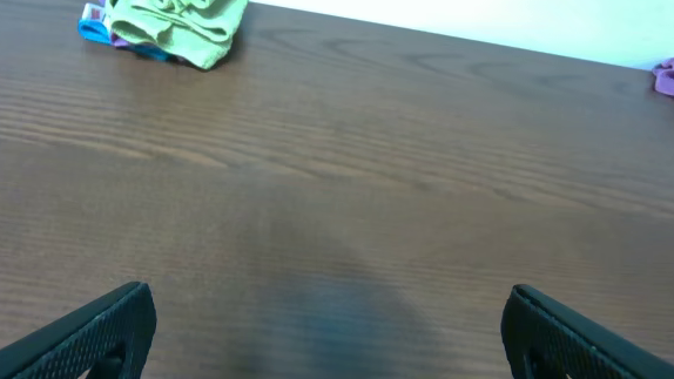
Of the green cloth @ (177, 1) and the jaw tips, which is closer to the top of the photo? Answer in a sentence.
The green cloth @ (177, 1) is nearer the top of the photo than the jaw tips.
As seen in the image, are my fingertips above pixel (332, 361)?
Yes.
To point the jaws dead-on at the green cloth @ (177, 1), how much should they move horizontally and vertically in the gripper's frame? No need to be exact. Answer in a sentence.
Aiming the tool tip at the green cloth @ (177, 1) without moving forward requires 0.14 m left and 0.06 m up.
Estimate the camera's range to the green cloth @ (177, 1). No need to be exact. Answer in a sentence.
By my estimate, the green cloth @ (177, 1) is 0.36 m from the camera.
